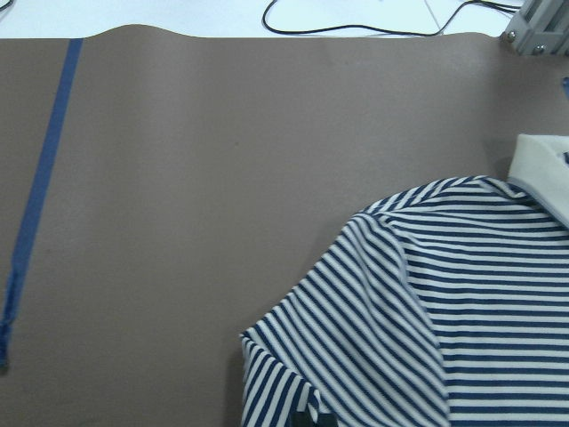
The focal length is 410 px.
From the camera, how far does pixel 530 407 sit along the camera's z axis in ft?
0.677

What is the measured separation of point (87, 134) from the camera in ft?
0.910

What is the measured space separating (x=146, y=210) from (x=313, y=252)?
0.104 metres

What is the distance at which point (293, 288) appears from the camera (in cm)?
22.8

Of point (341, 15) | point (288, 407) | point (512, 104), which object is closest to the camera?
point (288, 407)

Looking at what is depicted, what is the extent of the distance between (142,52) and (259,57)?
9.1cm

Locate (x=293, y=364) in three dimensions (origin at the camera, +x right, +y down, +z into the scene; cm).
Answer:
(0.4, 7.4, 20.7)

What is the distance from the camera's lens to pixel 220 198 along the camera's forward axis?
259mm

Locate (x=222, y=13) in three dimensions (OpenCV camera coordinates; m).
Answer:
(-0.082, -0.267, 0.545)

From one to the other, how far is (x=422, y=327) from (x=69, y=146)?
24.4 centimetres

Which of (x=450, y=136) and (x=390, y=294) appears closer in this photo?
(x=390, y=294)

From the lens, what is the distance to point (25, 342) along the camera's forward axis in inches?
8.04

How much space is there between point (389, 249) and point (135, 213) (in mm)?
151

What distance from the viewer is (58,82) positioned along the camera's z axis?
30.2cm

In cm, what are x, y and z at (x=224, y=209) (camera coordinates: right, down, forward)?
(-3.7, -0.4, 25.6)

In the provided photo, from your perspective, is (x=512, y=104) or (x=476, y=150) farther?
(x=512, y=104)

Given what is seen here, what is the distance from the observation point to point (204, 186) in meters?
0.264

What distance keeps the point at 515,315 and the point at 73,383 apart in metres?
0.234

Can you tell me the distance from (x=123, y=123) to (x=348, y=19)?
397mm

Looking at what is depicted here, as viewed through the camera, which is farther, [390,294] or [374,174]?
[374,174]

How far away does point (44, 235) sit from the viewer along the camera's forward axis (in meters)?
0.236

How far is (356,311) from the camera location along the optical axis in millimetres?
217

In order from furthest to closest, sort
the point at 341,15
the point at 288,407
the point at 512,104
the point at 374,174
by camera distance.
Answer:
the point at 341,15 → the point at 512,104 → the point at 374,174 → the point at 288,407
